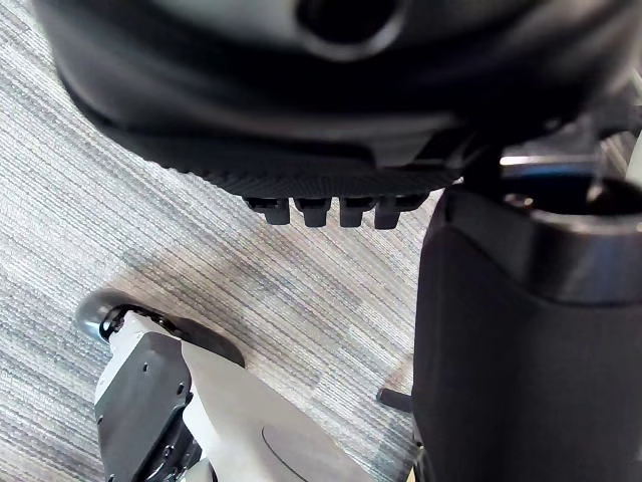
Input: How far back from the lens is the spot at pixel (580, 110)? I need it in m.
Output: 0.046 metres
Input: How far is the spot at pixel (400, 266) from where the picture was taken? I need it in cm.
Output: 49.0 centimetres
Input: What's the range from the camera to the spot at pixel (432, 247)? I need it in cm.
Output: 6.2 centimetres
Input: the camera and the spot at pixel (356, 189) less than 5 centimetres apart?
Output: no
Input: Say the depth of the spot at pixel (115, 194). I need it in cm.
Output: 35.6 centimetres
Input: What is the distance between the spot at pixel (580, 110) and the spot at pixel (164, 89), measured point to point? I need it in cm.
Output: 6.5 centimetres
